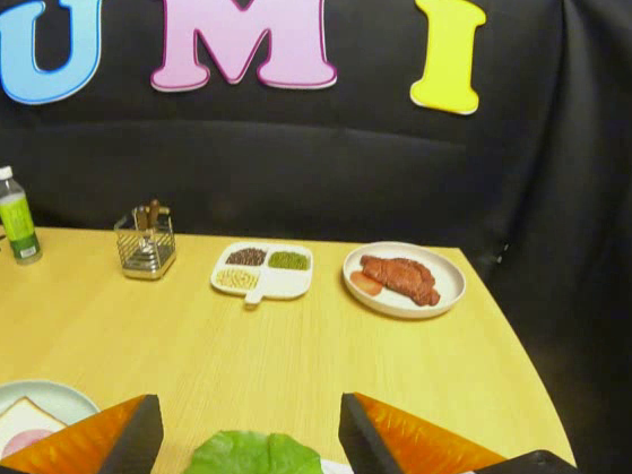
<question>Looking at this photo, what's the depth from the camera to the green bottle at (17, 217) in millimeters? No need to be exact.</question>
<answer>It's roughly 528 mm from the lens.</answer>
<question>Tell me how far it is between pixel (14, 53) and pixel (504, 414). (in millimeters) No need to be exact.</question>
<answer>It comes to 1157 mm.</answer>
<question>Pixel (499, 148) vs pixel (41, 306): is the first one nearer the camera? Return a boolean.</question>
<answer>False</answer>
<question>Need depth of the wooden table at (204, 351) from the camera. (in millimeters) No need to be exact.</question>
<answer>Roughly 418 mm.</answer>
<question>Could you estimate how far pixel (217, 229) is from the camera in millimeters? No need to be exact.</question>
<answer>It's 770 mm away.</answer>
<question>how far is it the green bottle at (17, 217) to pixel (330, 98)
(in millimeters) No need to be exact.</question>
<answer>I get 648 mm.</answer>
